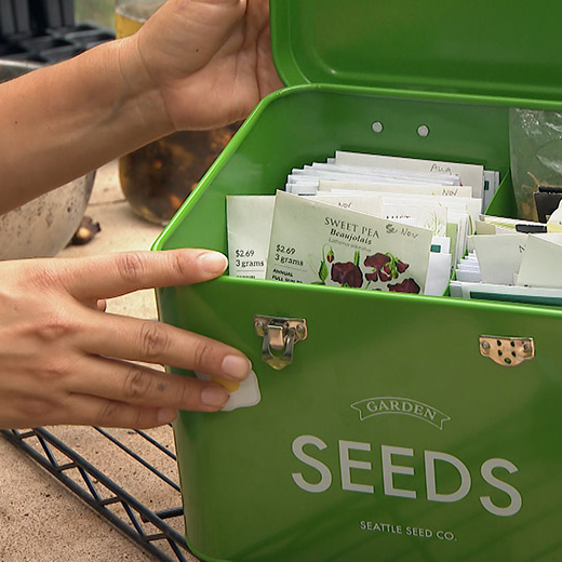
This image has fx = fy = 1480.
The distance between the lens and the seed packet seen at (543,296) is 67.4 centimetres.
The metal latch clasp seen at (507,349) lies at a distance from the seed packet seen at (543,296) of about 5.0 centimetres.
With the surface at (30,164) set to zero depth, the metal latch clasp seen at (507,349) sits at -26.1 centimetres.
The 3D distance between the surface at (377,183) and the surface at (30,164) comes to 21.4 centimetres.
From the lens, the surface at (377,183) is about 84.9 centimetres away.
